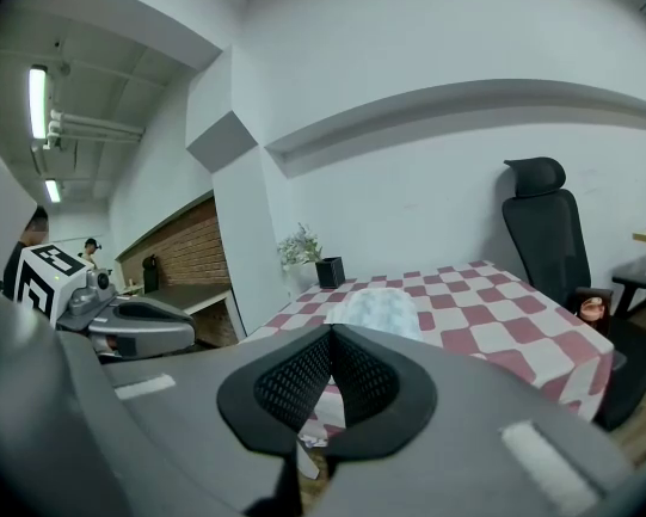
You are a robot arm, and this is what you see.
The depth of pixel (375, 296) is 15 inches.
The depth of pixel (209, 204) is 50 inches.
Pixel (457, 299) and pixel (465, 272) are 8 inches apart.
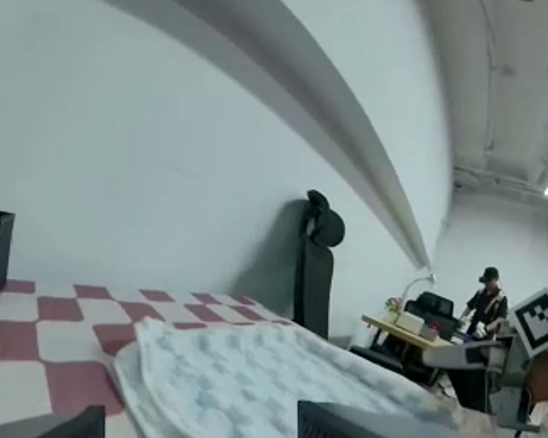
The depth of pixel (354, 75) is 33 inches.
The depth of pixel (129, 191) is 19 inches.
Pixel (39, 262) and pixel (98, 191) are 7 inches apart.
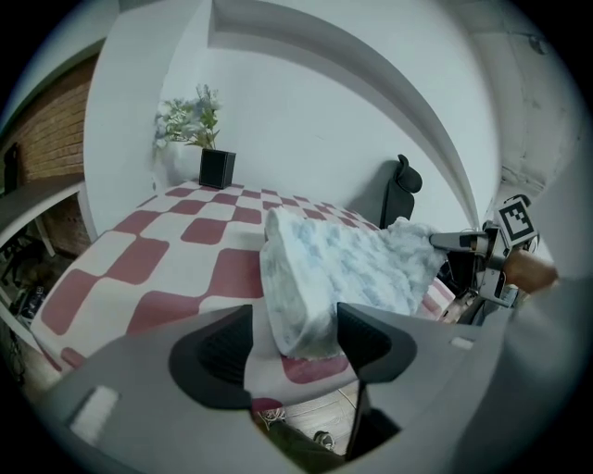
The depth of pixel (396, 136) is 24 inches.
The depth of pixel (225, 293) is 5 inches.
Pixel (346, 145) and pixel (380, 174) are 12 inches apart.
